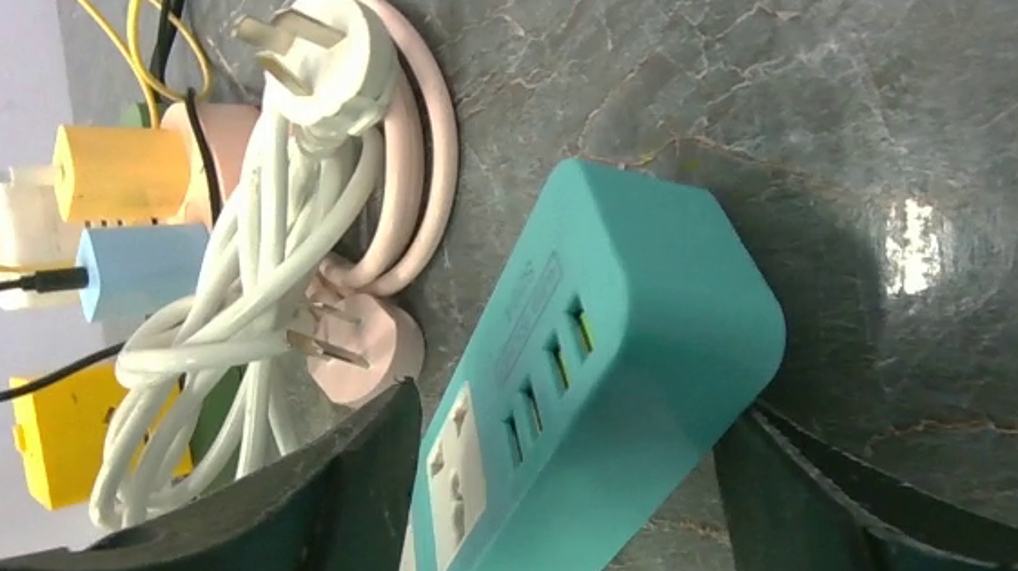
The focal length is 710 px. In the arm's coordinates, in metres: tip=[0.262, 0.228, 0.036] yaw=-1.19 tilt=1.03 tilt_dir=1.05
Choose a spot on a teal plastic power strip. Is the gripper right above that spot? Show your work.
Teal plastic power strip: pixel (630, 329)
Going straight down, the gripper lands at: (568, 401)
Gap right in the image: about 0.043 m
Gap up in the image: about 0.023 m
Image right, in the arm's axes = (cos(yaw), sin(yaw)) = (cos(-1.19), sin(-1.19)) = (0.372, -0.928)
Image up, in the arm's axes = (-sin(yaw), cos(yaw)) = (0.928, 0.372)
Move = gap right * image right + gap up * image up = 0.043 * (0.372, -0.928) + 0.023 * (0.928, 0.372) = (0.037, -0.031) m
New position = tip + move = (0.262, 0.228) + (0.037, -0.031) = (0.299, 0.197) m
Distance to move = sqrt(0.037^2 + (-0.031)^2) = 0.048 m
Lined up (within 0.02 m)? 0.048 >= 0.02, so no
